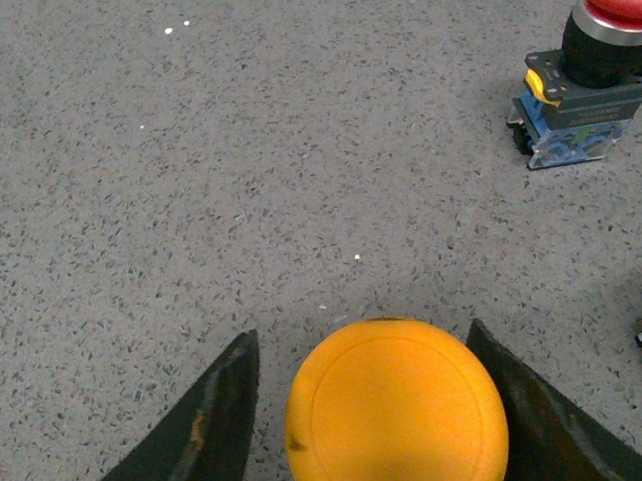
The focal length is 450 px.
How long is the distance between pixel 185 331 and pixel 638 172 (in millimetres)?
201

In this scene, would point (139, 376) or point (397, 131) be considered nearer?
point (139, 376)

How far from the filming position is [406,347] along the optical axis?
0.081 metres

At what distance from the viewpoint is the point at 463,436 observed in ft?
0.240

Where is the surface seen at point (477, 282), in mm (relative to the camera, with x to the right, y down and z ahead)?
(60, 16, 174)

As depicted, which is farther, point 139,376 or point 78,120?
point 78,120

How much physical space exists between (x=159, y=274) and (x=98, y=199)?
5.5cm

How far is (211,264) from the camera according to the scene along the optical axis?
0.185 meters

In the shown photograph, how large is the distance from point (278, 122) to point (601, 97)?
0.137m

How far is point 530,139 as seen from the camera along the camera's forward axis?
0.654 ft

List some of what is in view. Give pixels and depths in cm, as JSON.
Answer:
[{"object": "yellow button", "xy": [397, 413], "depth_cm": 7.5}]

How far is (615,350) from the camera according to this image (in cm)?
15.8

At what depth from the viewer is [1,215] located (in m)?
0.205

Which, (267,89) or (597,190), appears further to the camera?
(267,89)

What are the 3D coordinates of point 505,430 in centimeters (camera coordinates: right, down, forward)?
(3.1, 3.2, 7.6)

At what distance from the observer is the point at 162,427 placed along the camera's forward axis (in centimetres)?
6.8

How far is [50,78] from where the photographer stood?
0.255 m

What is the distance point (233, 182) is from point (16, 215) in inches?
4.01
